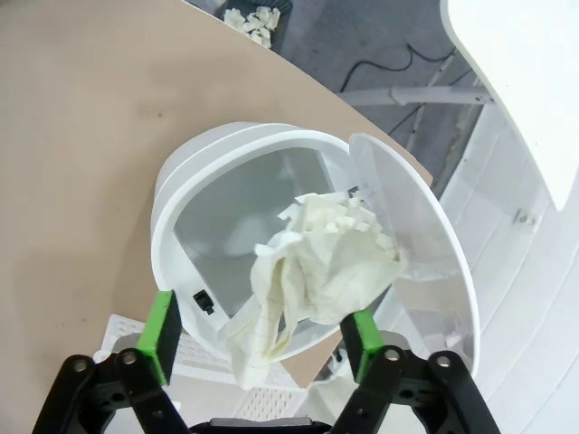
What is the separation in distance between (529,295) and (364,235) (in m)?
1.26

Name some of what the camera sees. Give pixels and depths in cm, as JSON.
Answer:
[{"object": "white bin", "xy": [167, 217], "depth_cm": 14.4}]

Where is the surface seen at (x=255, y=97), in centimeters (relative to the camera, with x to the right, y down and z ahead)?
(-3.0, -11.1, 26.9)

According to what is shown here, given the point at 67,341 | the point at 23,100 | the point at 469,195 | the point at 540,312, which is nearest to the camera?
the point at 23,100

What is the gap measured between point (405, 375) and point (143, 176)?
244 mm

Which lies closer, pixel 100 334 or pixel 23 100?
pixel 23 100

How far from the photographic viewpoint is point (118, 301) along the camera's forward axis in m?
0.28

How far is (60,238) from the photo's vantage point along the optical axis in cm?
24.1

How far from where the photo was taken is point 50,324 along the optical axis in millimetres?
258

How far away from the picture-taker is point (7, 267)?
225 millimetres

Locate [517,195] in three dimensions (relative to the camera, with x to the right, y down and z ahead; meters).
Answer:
(0.987, -0.128, 1.185)

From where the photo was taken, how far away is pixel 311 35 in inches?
43.53

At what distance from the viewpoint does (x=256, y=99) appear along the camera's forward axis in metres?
0.27

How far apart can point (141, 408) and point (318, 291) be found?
0.07 meters

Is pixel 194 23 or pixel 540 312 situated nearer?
pixel 194 23

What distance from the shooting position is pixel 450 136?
1.53 metres

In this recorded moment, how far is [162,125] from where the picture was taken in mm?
248

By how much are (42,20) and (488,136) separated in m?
1.76
